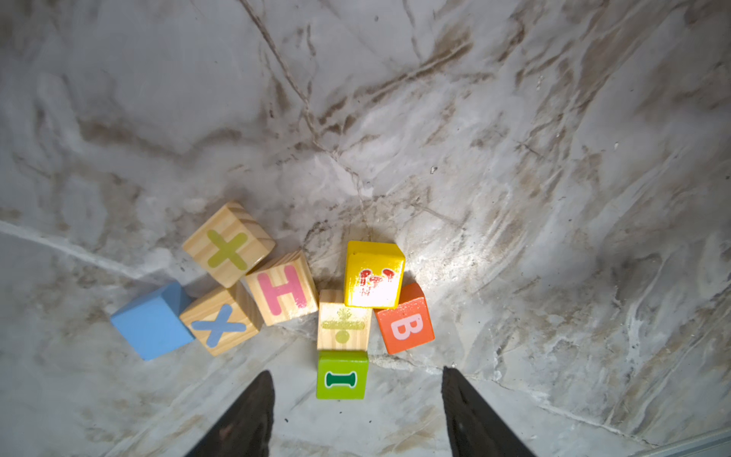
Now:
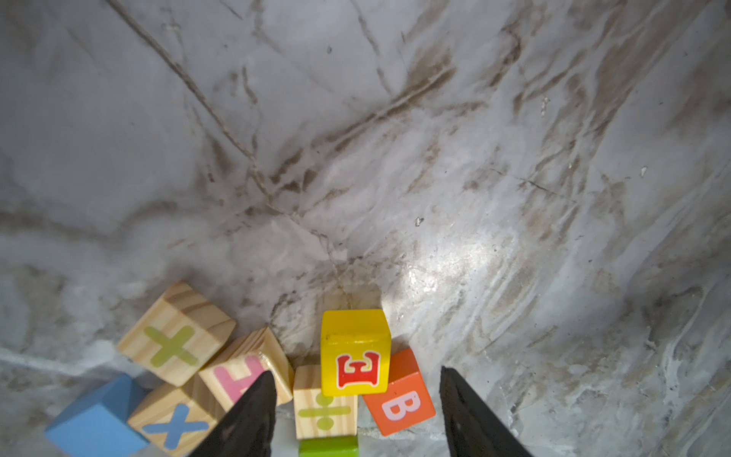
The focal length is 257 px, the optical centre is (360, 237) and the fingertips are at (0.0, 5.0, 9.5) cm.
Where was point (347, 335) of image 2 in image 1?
[370, 254]
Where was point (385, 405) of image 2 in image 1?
[393, 324]
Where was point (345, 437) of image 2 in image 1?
[357, 351]
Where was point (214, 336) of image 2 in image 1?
[262, 244]
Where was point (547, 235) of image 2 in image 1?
[536, 193]
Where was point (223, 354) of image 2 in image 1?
[264, 266]
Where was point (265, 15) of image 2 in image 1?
out of view
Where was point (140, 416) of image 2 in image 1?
[191, 312]
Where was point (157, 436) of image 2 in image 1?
[202, 333]
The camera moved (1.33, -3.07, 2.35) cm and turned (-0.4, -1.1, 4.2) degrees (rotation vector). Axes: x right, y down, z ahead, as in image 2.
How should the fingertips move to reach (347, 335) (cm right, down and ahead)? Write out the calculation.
Same point in image 1: (370, 254)
Lens distortion: small
With the camera's turn undone = (370, 254) rotated by (0.4, 1.1, -4.2) degrees = (376, 251)
Parallax in y = 251 − 335 = -84 px
Pixels from centre = 251 − 237 = 14 px
Depth = (focal length × move down − pixels from centre × move ahead) / parallax = (257 × (-3.07) − 14 × 2.35) / (-84) = (-788.99 − 32.9) / (-84) = -821.89 / (-84) = 9.8 cm
Right of the camera ≈ -0.5 cm
Down from the camera ≈ 3.5 cm
From the fingertips = (right, down, depth) − fingertips = (-0.5, 3.5, 9.8) − (0.0, 5.0, 9.5) = (-0.5, -1.5, 0.3) cm
Would the fingertips close on that exact spot? maybe
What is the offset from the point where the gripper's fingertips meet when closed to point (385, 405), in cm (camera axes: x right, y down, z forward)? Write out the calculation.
Same point in image 1: (393, 324)
Lens distortion: small
With the camera's turn undone = (393, 324) rotated by (0.4, 1.1, -4.2) degrees = (404, 319)
Parallax in y = 319 − 405 = -86 px
Pixels from centre = 319 − 237 = 82 px
Depth = (focal length × move down − pixels from centre × move ahead) / parallax = (257 × (-3.07) − 82 × 2.35) / (-86) = (-788.99 − 192.7) / (-86) = -981.69 / (-86) = 11.4 cm
Right of the camera ≈ 1.1 cm
Down from the camera ≈ 7.0 cm
From the fingertips = (right, down, depth) − fingertips = (1.1, 7.0, 11.4) − (0.0, 5.0, 9.5) = (1.1, 2.0, 1.9) cm
Would the fingertips close on that exact spot? no
